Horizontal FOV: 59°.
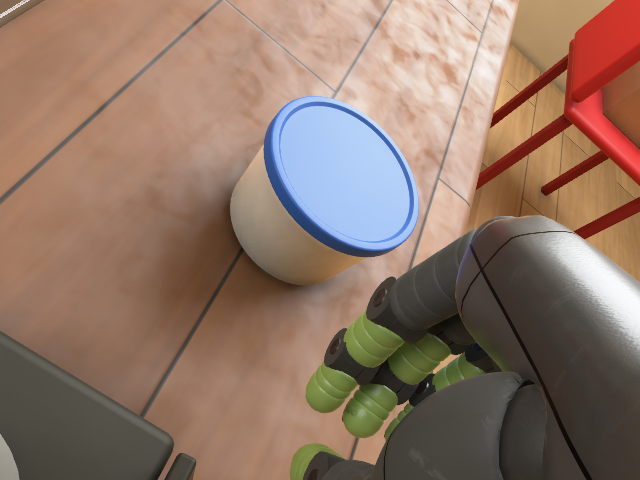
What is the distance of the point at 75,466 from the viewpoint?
0.665ft

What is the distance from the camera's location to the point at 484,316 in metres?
0.116

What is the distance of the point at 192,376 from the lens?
0.305m

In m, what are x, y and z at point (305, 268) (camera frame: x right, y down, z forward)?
(-0.009, 0.017, 0.346)

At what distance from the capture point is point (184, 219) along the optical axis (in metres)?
0.347

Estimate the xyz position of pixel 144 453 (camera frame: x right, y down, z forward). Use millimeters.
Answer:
(-67, 82, 217)

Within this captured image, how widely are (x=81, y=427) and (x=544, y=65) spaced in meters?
2.858

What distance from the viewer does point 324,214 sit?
31.3 cm

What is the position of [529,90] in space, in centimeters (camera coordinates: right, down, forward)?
(70.5, -50.3, 190.5)

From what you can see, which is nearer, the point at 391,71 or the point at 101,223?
the point at 101,223

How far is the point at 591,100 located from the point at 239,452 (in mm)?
1613

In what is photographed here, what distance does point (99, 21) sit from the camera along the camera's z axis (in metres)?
0.380

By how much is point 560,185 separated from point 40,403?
217.5cm

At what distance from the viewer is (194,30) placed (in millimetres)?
426

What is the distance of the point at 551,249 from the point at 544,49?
9.297 ft

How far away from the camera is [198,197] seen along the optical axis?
0.360 m

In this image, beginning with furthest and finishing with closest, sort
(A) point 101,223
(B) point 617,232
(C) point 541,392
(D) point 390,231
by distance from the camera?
1. (B) point 617,232
2. (D) point 390,231
3. (A) point 101,223
4. (C) point 541,392

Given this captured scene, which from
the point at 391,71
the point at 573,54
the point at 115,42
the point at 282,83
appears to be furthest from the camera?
the point at 573,54

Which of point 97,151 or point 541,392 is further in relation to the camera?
point 97,151

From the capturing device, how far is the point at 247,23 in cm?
46.4

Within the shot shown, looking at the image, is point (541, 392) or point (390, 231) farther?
point (390, 231)

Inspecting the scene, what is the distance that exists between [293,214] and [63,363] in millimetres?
136

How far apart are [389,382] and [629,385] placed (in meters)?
0.120
